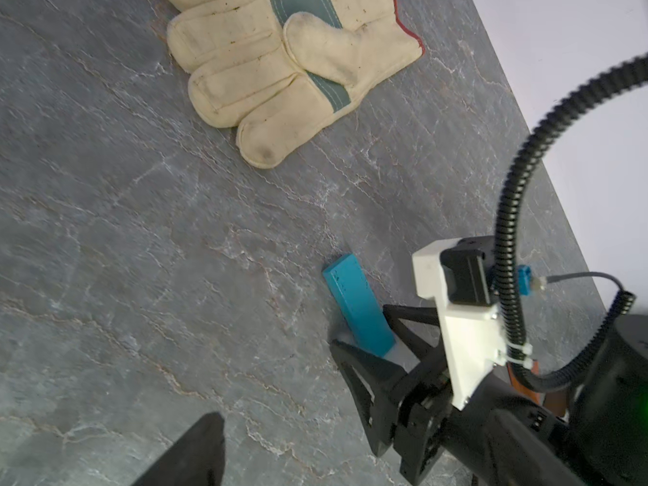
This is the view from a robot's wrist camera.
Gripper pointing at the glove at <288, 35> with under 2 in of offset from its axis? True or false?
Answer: False.
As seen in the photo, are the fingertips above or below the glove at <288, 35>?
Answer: Below.
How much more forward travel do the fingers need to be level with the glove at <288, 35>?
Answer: 22.6 cm.
